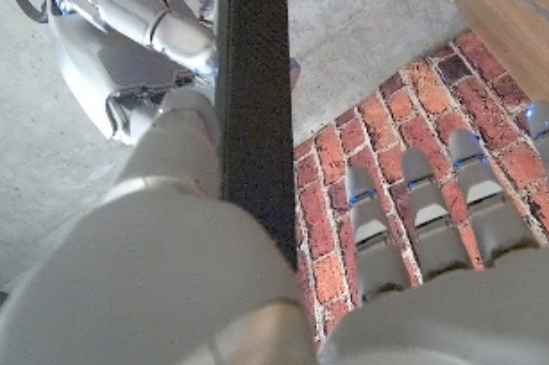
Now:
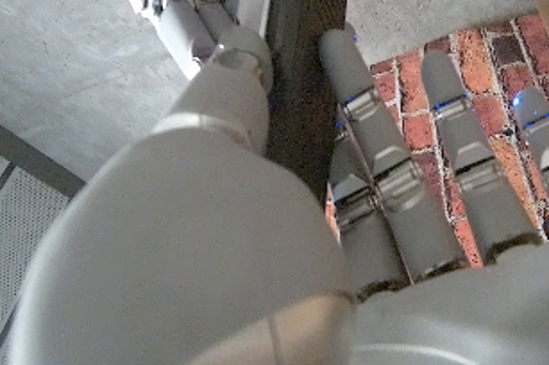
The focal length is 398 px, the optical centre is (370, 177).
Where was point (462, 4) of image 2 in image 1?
[403, 42]
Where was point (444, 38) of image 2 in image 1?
[395, 75]
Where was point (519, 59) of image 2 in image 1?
[466, 73]
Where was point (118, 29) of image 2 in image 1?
[88, 154]
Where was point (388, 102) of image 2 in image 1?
[359, 147]
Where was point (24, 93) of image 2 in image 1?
[2, 244]
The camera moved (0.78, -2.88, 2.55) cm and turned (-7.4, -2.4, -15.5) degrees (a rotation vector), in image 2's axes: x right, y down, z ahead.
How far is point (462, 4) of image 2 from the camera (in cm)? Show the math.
In image 1: (403, 42)
Lens distortion: small, but non-square pixels can throw off triangulation
Depth by eye ≈ 89.9 cm
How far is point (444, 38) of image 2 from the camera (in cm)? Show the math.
In image 1: (395, 75)
Lens distortion: small, but non-square pixels can throw off triangulation
Depth by eye ≈ 93.0 cm
